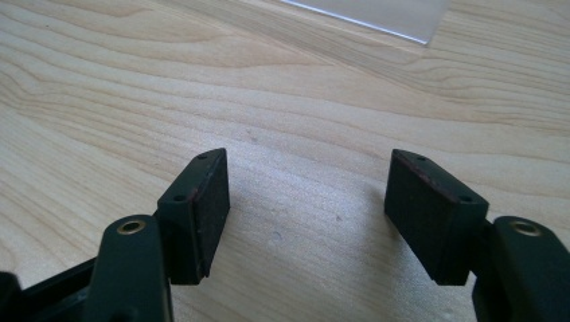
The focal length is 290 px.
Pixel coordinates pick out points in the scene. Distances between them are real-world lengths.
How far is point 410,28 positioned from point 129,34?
0.508 feet

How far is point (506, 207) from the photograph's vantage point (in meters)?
0.109

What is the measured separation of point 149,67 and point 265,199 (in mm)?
93

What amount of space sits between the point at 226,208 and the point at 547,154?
0.439ft

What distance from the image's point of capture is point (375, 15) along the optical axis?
0.537 feet

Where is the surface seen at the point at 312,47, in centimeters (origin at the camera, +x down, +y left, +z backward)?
(-6.0, -1.6, -15.2)

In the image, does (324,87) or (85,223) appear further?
(324,87)

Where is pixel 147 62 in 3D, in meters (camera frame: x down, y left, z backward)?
(-0.051, 0.069, -0.148)

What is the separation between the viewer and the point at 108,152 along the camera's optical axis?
0.402ft

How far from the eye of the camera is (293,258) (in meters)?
0.101

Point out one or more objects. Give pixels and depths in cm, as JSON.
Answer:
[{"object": "rack", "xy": [377, 18], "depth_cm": 16.2}]

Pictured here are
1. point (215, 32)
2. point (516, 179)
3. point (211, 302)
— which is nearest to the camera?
point (211, 302)

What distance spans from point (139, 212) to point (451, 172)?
123 millimetres

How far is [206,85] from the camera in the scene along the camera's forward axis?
5.51 inches

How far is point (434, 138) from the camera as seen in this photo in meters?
0.124

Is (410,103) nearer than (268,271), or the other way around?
(268,271)

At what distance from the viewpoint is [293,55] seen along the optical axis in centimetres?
14.9

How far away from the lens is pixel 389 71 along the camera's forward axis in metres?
0.144
